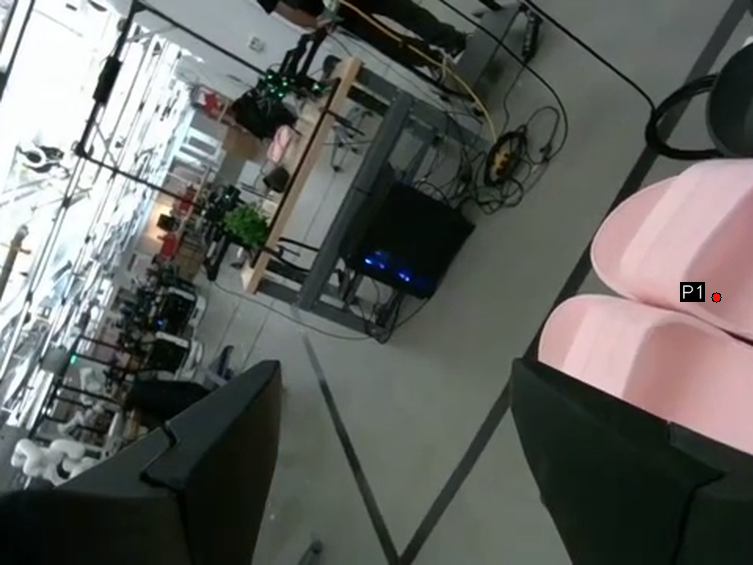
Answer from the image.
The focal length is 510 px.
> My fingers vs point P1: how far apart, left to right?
18.5 centimeters right
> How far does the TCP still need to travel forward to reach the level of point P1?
15.1 centimeters
